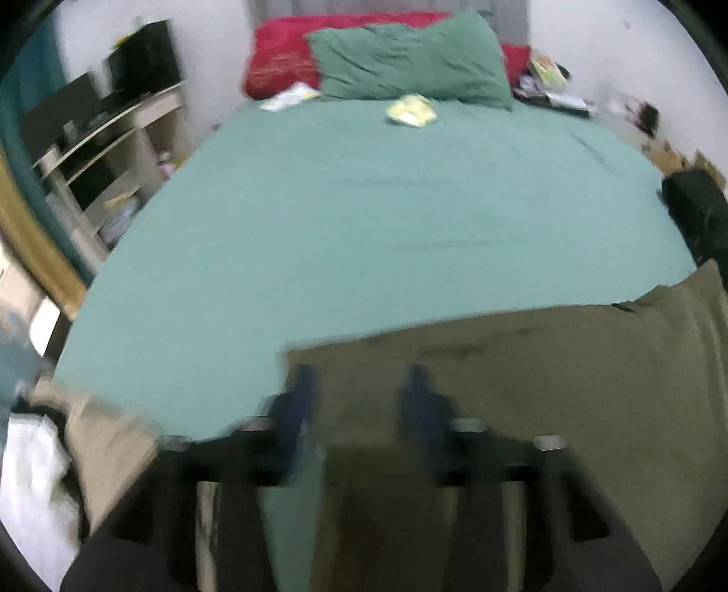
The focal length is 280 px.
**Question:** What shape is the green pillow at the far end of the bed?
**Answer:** It is roughly rectangular.

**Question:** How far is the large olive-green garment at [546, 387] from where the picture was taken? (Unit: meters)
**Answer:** Looks like 0.162 m.

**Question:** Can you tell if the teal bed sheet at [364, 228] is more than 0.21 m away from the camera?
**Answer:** yes

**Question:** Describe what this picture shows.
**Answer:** A gripper's dark fingers reach over a bed with a teal sheet, where an olive-brown cloth lies in front and green and red pillows are at the far end.

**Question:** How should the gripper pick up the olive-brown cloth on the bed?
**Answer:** Pinch it gently by an edge.

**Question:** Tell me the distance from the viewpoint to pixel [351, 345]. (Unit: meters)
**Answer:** Around 0.211 m.

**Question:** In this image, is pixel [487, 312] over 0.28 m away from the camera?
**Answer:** no

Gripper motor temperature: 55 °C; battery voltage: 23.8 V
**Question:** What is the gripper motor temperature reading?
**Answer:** The gripper motor temperature is 55 °C.

